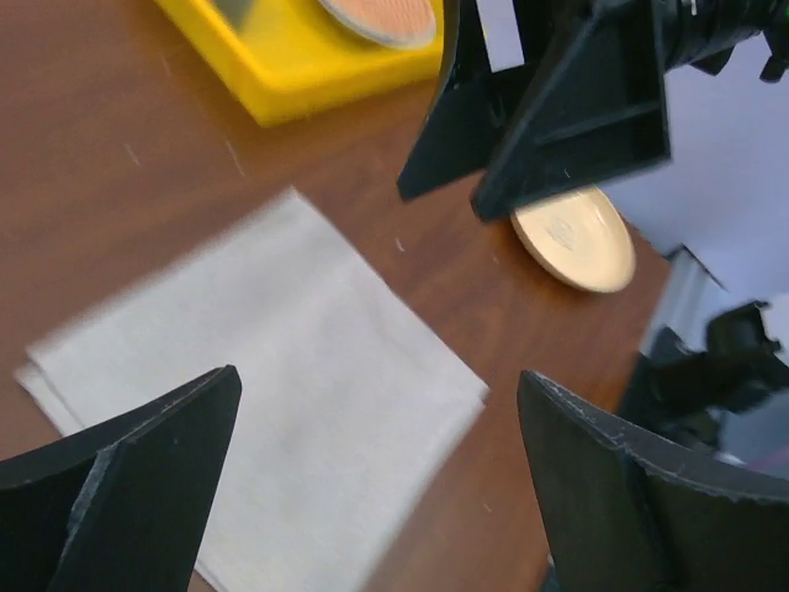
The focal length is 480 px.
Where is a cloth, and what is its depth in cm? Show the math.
Pixel: (358, 400)
Edge pixels: (149, 279), (395, 535)
Size in the image = √((395 - 149)² + (535 - 279)²) = 355 px
Actual size ≈ 25.1 cm
Depth = focal length · actual size / size in the image = 480 · 25.1 / 355 = 33.9 cm
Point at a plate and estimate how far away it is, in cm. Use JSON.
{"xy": [573, 233], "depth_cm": 61.1}
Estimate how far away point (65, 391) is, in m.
0.280
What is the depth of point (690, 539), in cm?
6.1
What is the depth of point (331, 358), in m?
0.376
